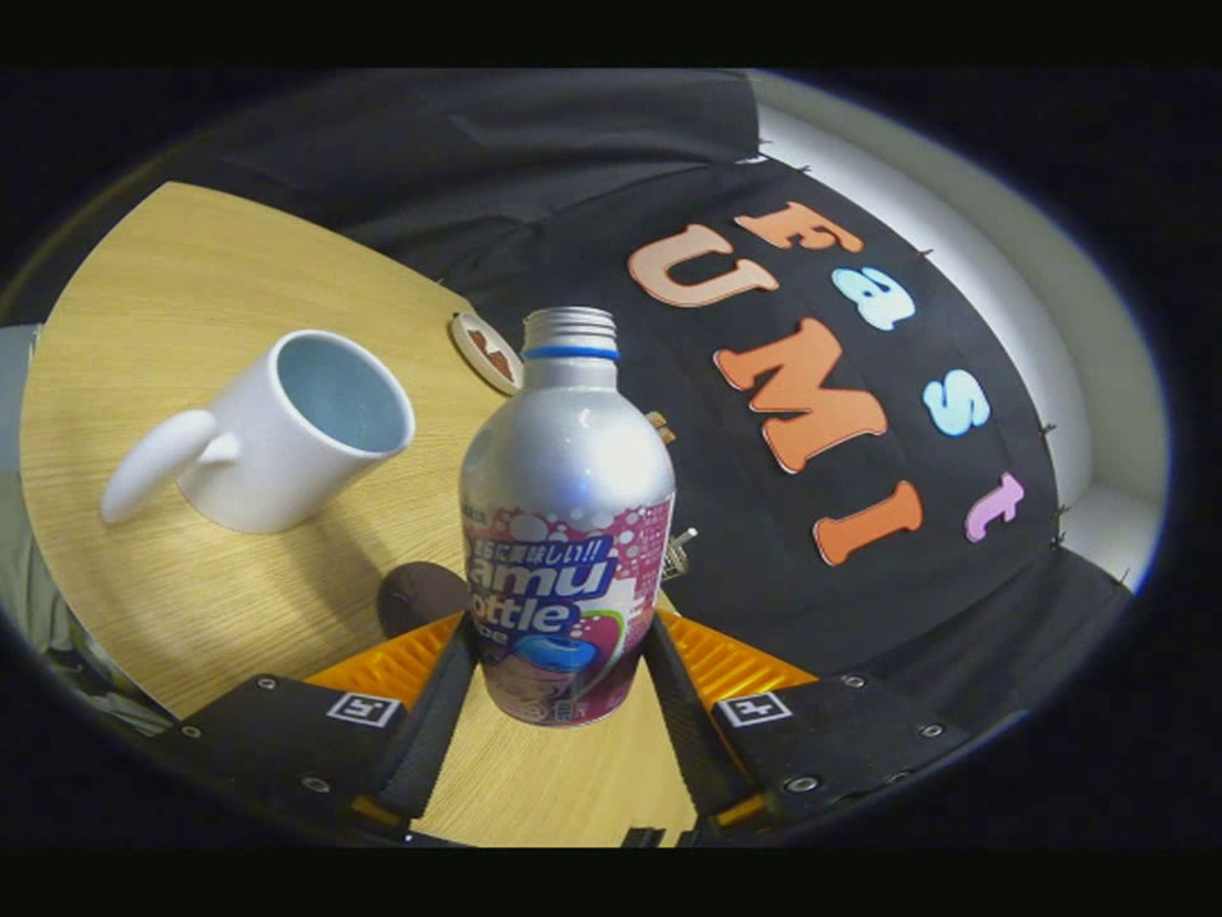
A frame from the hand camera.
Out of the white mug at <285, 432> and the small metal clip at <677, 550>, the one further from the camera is the small metal clip.
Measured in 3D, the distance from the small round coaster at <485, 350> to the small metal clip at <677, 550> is 49 cm.
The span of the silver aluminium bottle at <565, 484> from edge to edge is 6 cm.
